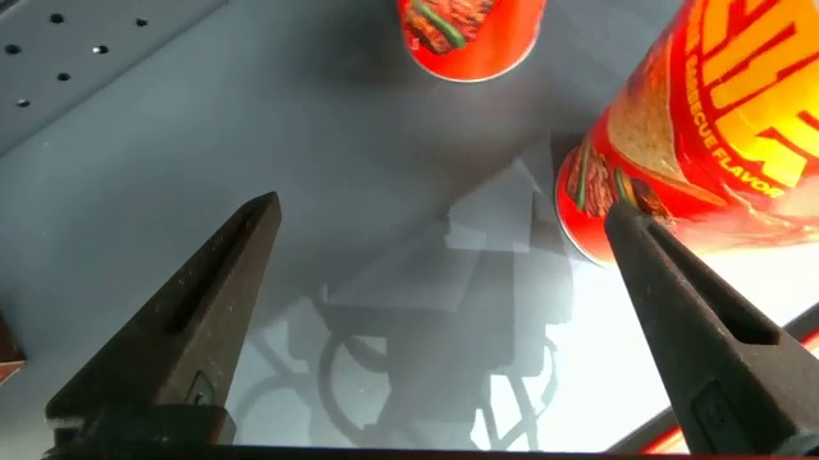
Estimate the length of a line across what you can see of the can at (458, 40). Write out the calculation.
Physical size: about 6.2 cm
Edges: (405, 40), (535, 40)
Size in pixels = 535 - 405 = 130 px
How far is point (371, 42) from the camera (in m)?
0.221
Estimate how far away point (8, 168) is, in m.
0.233
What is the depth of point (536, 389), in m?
0.180
